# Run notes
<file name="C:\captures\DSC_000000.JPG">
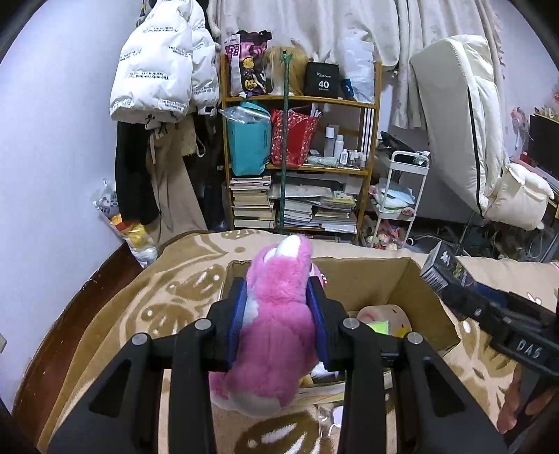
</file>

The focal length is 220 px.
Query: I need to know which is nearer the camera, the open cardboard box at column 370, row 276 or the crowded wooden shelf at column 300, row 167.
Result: The open cardboard box.
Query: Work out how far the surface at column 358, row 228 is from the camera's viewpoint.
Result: About 109.4 centimeters.
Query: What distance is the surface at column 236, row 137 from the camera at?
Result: About 84.2 centimeters.
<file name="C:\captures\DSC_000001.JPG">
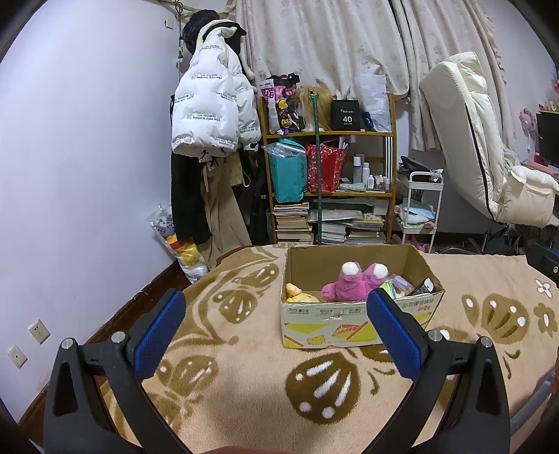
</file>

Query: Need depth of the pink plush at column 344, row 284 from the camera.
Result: About 25.6 centimeters.
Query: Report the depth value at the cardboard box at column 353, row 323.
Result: About 26.6 centimeters.
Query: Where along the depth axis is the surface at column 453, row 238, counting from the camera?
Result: About 122.6 centimeters.
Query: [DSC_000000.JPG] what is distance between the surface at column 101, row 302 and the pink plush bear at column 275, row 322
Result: About 119.2 centimeters.
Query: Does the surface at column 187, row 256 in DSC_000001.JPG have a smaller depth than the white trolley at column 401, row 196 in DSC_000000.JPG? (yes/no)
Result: No.
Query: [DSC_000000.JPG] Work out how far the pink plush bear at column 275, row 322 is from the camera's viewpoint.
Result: About 8.7 centimeters.
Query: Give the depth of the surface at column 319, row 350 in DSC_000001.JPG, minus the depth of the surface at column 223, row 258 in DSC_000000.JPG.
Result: -13.4 centimeters.
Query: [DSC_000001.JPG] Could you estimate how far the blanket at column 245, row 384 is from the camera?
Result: About 25.5 centimeters.
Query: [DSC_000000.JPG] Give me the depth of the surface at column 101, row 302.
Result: About 78.5 centimeters.
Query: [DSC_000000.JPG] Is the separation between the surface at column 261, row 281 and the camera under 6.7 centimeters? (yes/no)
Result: No.
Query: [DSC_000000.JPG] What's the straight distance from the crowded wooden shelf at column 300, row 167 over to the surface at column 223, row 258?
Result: About 66.1 centimeters.
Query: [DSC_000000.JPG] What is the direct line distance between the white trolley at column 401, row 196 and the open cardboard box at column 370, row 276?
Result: About 80.3 centimeters.
